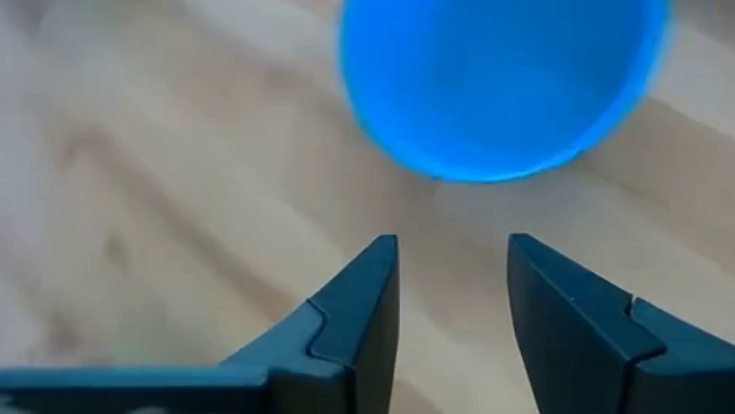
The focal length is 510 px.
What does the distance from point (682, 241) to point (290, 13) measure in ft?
0.724

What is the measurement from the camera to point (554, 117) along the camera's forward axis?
0.207 m

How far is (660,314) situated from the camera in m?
0.069

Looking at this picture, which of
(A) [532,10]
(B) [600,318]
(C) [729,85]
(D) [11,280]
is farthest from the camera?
(D) [11,280]

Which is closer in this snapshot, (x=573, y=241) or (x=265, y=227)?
(x=573, y=241)

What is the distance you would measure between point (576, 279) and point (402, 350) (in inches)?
6.57

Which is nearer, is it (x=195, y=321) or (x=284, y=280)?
(x=284, y=280)

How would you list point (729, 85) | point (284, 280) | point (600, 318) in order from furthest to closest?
point (284, 280), point (729, 85), point (600, 318)

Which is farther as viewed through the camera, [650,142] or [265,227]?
[265,227]

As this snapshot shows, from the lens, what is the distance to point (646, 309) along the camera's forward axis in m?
0.070

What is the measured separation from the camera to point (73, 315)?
1.128ft

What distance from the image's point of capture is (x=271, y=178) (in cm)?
27.8

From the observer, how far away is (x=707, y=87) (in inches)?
7.18

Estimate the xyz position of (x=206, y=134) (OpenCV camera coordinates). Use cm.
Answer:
(-9.1, -4.2, 30.1)

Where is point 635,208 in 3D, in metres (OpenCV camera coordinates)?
(0.106, 0.001, 0.194)

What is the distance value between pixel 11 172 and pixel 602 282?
1.379ft

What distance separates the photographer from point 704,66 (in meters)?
0.183

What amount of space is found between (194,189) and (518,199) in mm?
185

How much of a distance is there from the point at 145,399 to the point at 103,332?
0.334 meters

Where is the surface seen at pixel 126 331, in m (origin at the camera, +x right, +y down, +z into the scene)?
(-0.141, 0.073, 0.321)

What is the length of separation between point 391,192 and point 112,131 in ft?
0.657

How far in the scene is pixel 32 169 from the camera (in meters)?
0.373

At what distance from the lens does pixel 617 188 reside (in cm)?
19.7
